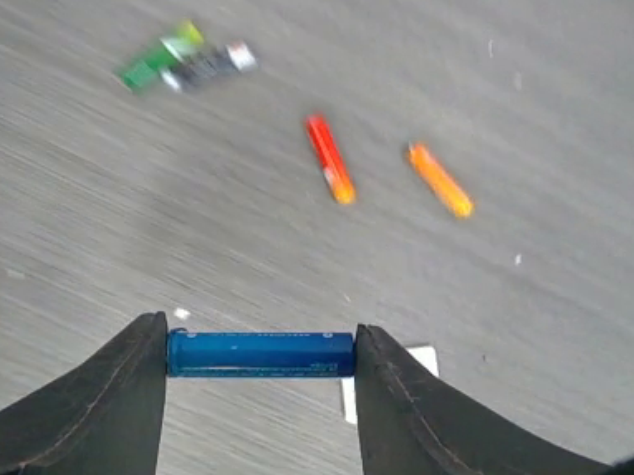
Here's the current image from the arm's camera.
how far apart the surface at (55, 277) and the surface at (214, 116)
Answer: About 10.8 cm.
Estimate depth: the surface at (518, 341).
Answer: I'd estimate 34.2 cm.
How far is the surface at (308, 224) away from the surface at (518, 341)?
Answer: My estimate is 12.6 cm.
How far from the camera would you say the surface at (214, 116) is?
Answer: 31.3 cm.
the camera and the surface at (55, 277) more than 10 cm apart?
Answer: yes
